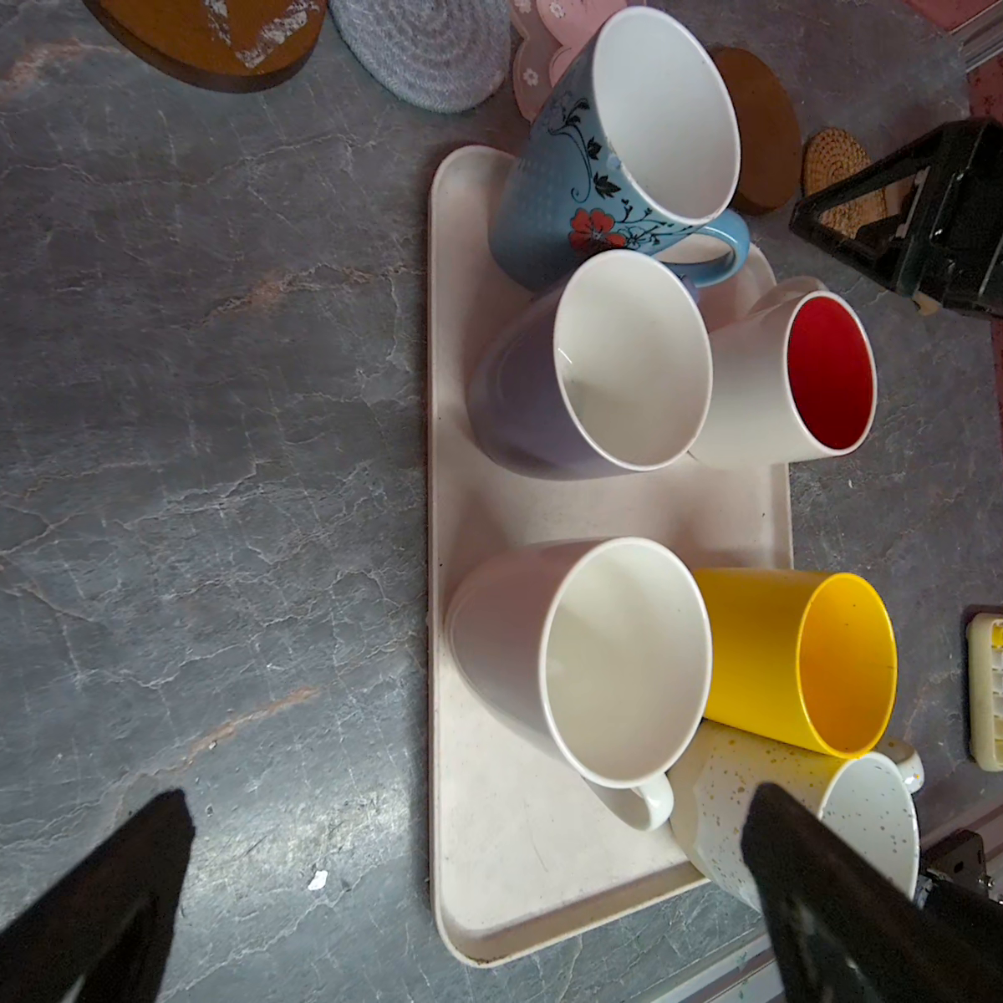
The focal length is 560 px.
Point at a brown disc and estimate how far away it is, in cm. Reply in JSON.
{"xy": [766, 116], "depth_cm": 41.8}
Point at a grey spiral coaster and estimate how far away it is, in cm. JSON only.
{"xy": [432, 47], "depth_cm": 29.5}
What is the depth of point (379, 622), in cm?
26.7
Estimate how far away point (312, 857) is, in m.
0.246
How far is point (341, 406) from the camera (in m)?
0.266
